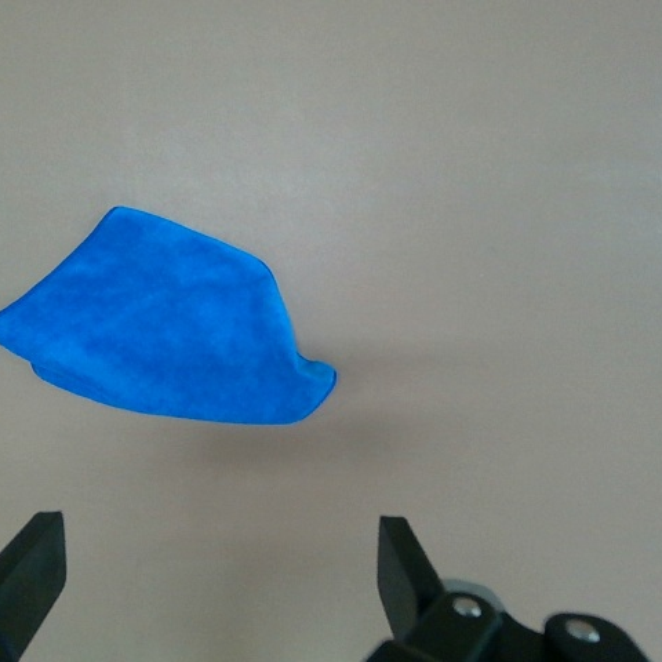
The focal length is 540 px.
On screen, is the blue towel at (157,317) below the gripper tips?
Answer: no
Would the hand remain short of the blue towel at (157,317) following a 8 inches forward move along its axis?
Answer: yes
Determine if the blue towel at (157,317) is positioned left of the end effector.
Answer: yes
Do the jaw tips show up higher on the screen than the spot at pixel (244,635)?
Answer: yes
